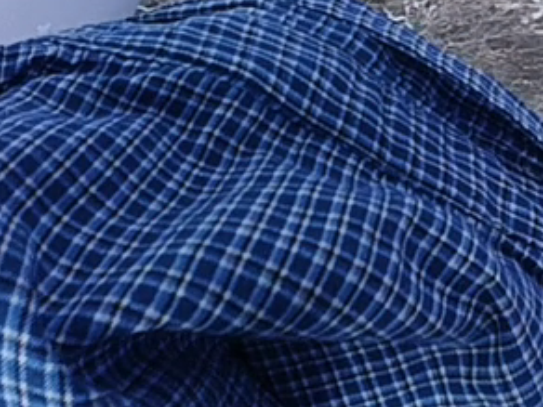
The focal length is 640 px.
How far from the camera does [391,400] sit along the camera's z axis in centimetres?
15.5

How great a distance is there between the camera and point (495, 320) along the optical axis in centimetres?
14.5

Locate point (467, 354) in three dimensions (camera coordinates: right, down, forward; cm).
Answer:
(4.8, 3.7, 14.9)

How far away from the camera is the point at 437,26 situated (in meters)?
0.420

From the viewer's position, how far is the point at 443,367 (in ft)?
0.496

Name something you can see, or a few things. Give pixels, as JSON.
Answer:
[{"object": "garment", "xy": [251, 255]}]

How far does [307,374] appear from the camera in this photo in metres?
0.158

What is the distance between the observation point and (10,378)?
0.110 m

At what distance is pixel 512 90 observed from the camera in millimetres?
365

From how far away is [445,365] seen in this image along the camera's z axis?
151mm
